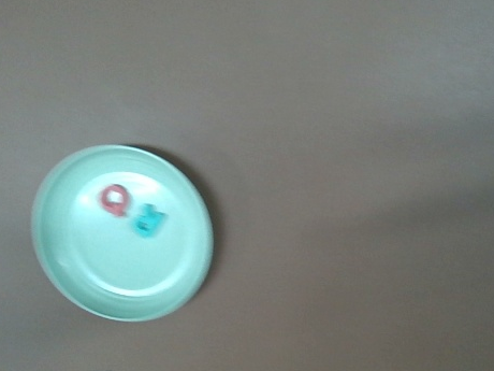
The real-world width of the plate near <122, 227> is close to 20.3 cm.
